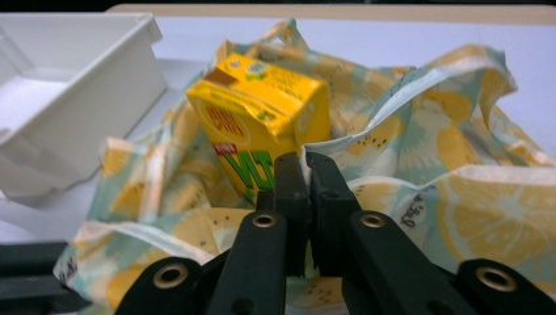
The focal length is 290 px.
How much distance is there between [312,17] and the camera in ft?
1.398

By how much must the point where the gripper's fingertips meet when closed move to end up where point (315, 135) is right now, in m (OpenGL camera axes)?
(0.009, 0.017, -0.023)

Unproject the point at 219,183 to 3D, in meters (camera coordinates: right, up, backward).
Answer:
(-0.038, -0.017, -0.185)

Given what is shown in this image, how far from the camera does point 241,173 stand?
172 mm

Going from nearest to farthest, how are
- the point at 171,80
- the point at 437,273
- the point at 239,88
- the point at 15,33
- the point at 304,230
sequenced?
1. the point at 437,273
2. the point at 304,230
3. the point at 239,88
4. the point at 171,80
5. the point at 15,33

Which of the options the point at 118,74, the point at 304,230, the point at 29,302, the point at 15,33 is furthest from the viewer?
the point at 15,33

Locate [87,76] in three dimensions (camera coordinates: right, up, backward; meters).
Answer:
(-0.161, 0.068, -0.239)

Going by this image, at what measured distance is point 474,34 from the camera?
32.2cm

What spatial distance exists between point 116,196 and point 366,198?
121mm

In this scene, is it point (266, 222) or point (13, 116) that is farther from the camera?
point (13, 116)

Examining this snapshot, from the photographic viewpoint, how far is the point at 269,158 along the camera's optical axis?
0.446 ft

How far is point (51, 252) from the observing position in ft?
0.338

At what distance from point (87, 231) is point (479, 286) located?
4.39 inches

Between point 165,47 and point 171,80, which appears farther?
point 165,47

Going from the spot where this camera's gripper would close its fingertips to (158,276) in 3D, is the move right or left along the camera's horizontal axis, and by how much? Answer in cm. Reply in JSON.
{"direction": "left", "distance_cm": 3.3}

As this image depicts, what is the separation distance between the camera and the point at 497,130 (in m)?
0.193

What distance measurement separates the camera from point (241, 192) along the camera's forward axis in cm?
19.0

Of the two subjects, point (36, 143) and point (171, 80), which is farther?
point (171, 80)

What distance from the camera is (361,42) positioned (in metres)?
0.348

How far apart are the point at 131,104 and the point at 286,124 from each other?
0.238 meters

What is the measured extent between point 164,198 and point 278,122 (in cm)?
7.4

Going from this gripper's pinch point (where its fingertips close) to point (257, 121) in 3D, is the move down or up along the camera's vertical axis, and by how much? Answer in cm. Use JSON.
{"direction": "up", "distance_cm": 2.2}

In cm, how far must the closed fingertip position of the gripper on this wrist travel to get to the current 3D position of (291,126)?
2.0

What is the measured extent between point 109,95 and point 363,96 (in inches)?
9.05

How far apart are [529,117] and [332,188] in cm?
25.5

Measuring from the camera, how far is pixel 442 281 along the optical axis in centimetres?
5.0

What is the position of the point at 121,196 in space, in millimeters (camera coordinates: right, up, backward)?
(-79, -20, -143)
